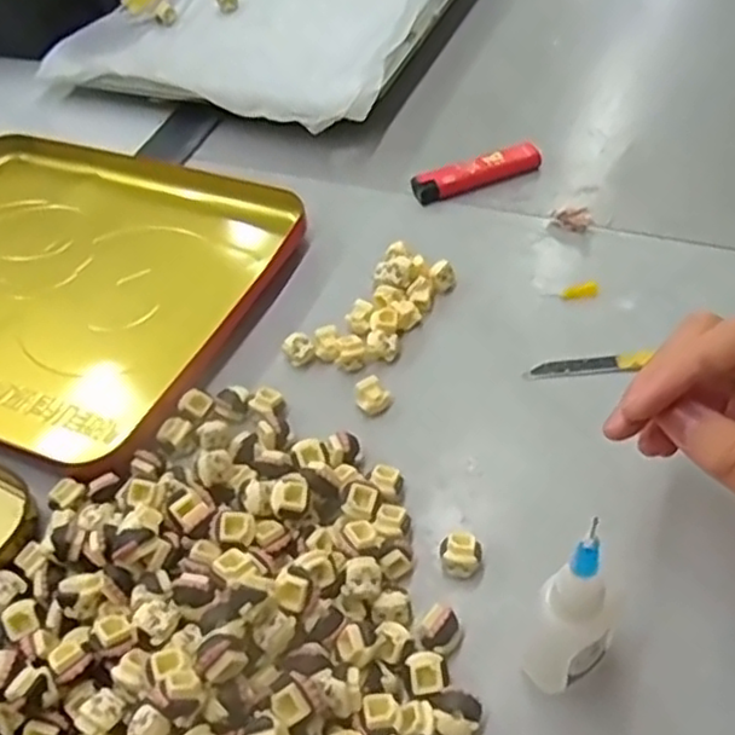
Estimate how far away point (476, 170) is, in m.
0.460
